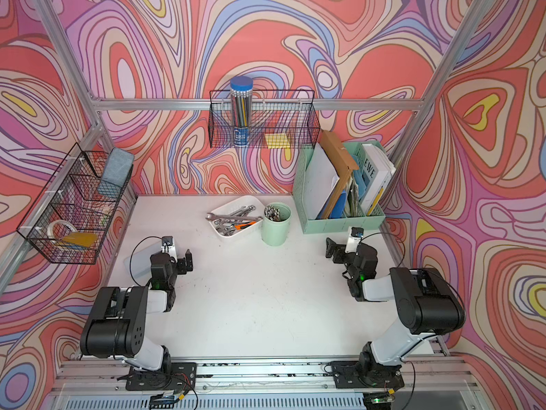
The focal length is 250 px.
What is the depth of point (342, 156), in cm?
87.8
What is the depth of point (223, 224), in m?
1.10
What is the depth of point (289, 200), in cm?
120.8
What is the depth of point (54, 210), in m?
0.69
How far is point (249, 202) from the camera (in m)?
1.12
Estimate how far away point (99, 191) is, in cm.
81.4
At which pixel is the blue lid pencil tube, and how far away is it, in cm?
(240, 118), 79.3 cm
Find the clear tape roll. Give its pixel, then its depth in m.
(49, 234), 0.667 m
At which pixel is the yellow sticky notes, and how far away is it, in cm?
(278, 139), 92.2 cm
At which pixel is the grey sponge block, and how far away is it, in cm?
(118, 167), 82.5 cm
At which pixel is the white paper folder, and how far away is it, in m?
(322, 177), 0.971 m
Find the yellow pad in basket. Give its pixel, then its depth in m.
(85, 239), 0.685 m
